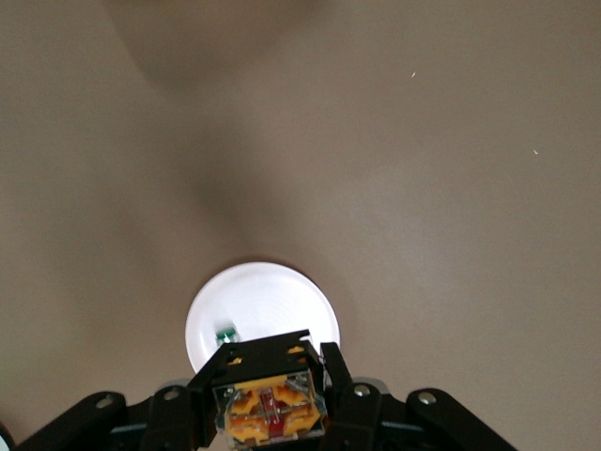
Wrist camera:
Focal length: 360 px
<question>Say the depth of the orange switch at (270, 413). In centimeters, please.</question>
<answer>11 centimeters</answer>
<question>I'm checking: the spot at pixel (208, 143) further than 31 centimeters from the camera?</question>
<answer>yes</answer>
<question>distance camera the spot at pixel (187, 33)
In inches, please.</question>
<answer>17 inches</answer>
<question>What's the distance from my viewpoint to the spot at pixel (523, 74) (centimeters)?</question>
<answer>41 centimeters</answer>
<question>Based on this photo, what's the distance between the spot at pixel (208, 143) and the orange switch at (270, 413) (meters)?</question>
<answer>0.37 meters</answer>
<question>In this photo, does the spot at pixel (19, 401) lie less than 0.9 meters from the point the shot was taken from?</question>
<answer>yes</answer>
